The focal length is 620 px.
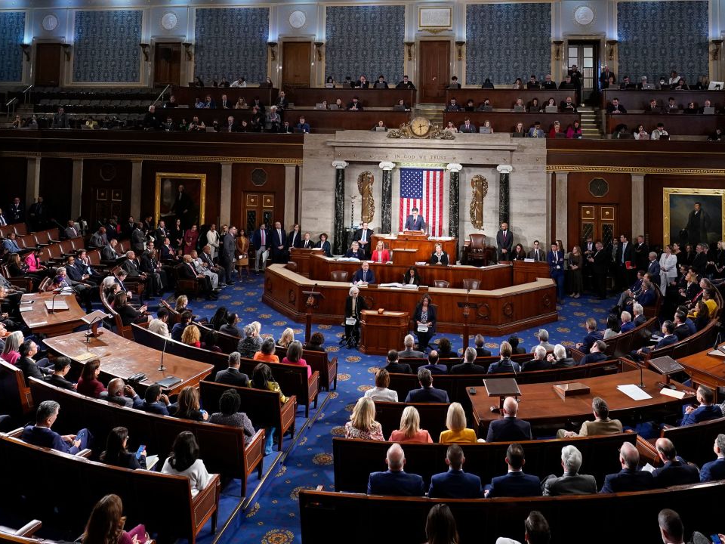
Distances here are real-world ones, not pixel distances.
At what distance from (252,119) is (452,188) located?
674 centimetres

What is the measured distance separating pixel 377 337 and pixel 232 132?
1067 cm

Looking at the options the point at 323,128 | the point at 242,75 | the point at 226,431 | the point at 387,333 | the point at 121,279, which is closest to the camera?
the point at 226,431

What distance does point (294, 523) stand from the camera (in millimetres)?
5175

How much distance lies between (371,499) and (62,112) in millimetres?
19787

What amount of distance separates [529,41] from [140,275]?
15217mm

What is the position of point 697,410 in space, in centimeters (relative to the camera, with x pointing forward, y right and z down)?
(574, 321, 133)

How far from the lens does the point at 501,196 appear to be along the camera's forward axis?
679 inches

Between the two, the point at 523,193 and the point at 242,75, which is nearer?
the point at 523,193

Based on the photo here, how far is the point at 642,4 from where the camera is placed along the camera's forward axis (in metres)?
20.4

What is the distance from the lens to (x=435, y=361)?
301 inches

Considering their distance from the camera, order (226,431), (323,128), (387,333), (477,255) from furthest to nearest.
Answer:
(323,128) → (477,255) → (387,333) → (226,431)

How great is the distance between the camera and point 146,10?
23645 millimetres

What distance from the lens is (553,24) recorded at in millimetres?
21039

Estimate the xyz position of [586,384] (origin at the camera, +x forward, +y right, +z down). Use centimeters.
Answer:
(678, 251, 126)

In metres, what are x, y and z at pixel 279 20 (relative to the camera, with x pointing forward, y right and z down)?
(22.85, -3.00, -9.20)

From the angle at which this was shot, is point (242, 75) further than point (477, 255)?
Yes

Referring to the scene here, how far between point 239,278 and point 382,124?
614 centimetres

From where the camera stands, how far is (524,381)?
7.34 metres

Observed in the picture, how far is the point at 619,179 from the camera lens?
17001 mm

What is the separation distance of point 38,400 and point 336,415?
3.22 m

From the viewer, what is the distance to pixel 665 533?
3.39m

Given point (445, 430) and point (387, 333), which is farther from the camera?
point (387, 333)
